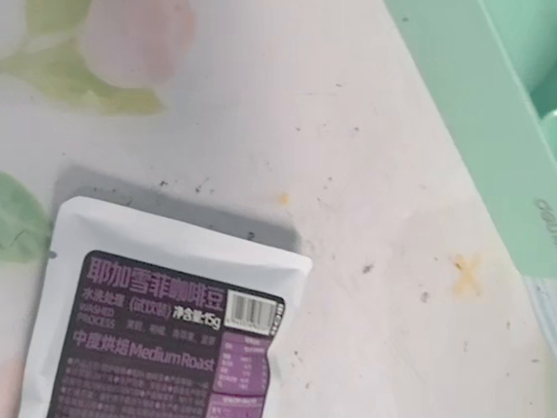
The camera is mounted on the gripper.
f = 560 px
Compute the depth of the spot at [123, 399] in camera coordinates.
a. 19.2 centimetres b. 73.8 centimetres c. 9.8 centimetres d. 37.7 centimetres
a
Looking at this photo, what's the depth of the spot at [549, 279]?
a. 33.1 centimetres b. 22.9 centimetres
a
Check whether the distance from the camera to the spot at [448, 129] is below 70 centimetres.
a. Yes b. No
a
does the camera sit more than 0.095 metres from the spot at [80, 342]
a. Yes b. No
a
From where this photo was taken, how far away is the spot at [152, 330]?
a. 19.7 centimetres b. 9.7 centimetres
a
